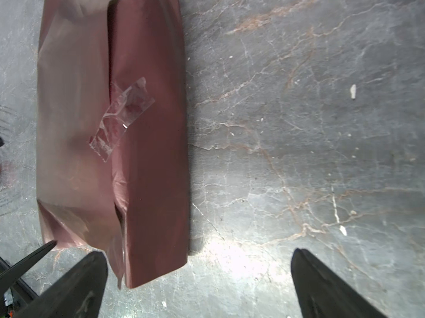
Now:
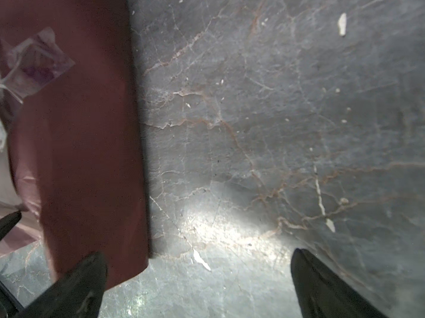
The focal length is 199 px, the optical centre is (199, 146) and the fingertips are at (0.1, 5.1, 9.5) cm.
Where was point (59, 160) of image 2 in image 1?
[143, 171]
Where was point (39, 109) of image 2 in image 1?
[132, 133]
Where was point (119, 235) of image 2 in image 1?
[172, 233]
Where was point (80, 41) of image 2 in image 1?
[161, 85]
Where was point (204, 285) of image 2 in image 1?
[238, 278]
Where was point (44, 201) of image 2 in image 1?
[130, 199]
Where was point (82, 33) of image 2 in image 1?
[163, 79]
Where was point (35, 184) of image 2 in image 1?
[126, 186]
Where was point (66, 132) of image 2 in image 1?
[148, 150]
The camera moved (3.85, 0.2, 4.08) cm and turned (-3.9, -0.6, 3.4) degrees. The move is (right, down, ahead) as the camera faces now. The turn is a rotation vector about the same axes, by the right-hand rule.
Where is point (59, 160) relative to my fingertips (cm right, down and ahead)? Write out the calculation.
In image 1: (143, 171)
Lens distortion: small
Corrected for the turn = (143, 171) rotated by (3.9, 0.6, -3.4) degrees = (147, 160)
Parallax in x = 147 − 59 = 88 px
Pixels from centre = 147 − 199 = -52 px
Depth = (focal length × move right − pixels from centre × move ahead) / parallax = (199 × 3.85 − (-52) × 4.08) / 88 = (766.15 − (-212.16)) / 88 = 978.31 / 88 = 11.1 cm
Right of the camera = (x − centre x) × depth / focal length = (59 − 199) × 11.1 / 199 = -7.8 cm
Down from the camera = (y − centre y) × depth / focal length = (160 − 146) × 11.1 / 199 = 0.8 cm
From the fingertips = (right, down, depth) − fingertips = (-7.8, 0.8, 11.1) − (0.1, 5.1, 9.5) = (-7.9, -4.3, 1.6) cm
Would the fingertips close on that exact spot? no
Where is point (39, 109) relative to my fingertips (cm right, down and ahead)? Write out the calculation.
In image 1: (132, 133)
Lens distortion: small
Corrected for the turn = (132, 133) rotated by (3.9, 0.6, -3.4) degrees = (133, 123)
Parallax in x = 133 − 39 = 94 px
Pixels from centre = 133 − 199 = -66 px
Depth = (focal length × move right − pixels from centre × move ahead) / parallax = (199 × 3.85 − (-66) × 4.08) / 94 = (766.15 − (-269.28)) / 94 = 1035.43 / 94 = 11.0 cm
Right of the camera ≈ -8.8 cm
Down from the camera ≈ -1.9 cm
From the fingertips = (right, down, depth) − fingertips = (-8.8, -1.9, 11.0) − (0.1, 5.1, 9.5) = (-8.9, -7.0, 1.5) cm
Would the fingertips close on that exact spot? no
